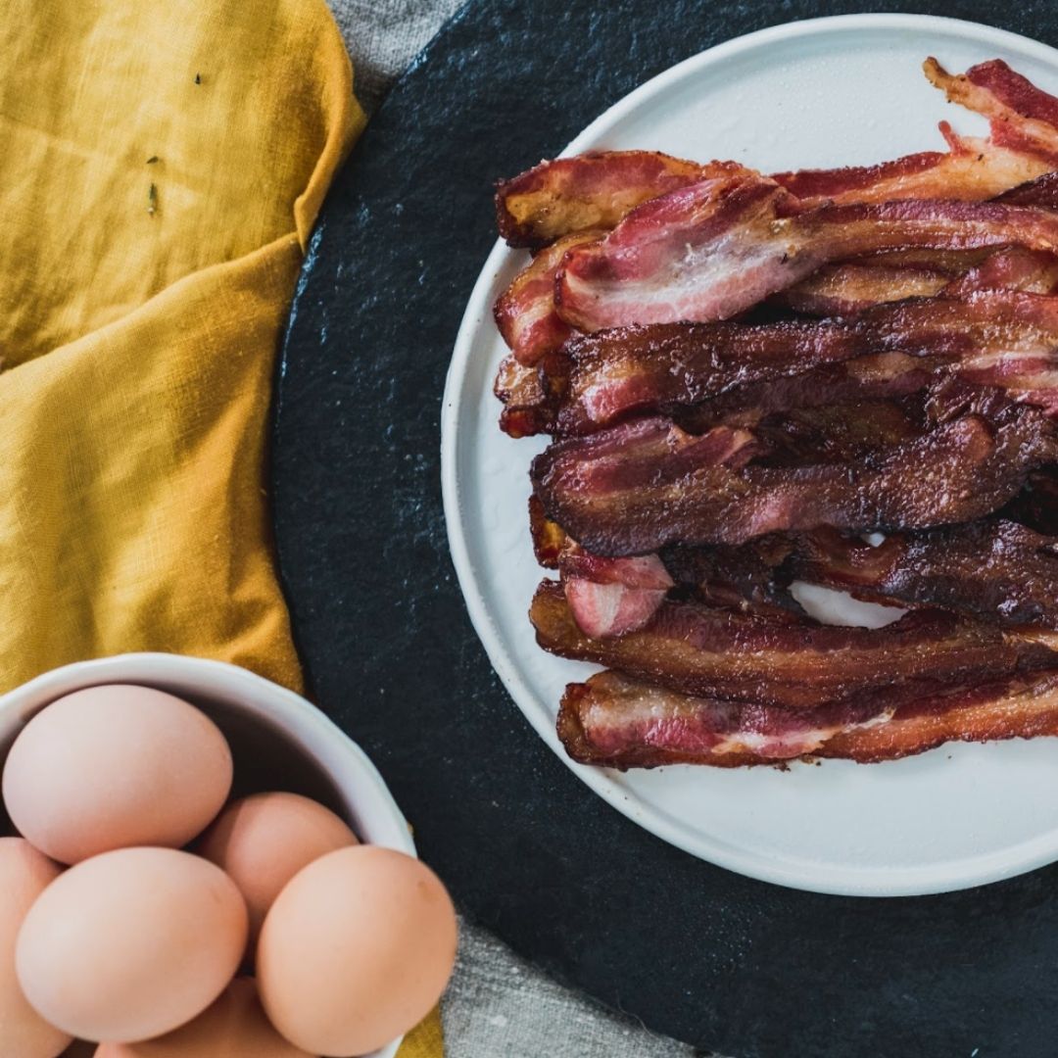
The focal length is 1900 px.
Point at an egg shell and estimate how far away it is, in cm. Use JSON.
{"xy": [130, 943], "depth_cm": 45.0}
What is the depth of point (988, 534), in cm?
53.5
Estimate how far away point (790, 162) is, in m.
0.567
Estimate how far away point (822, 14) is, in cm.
56.9
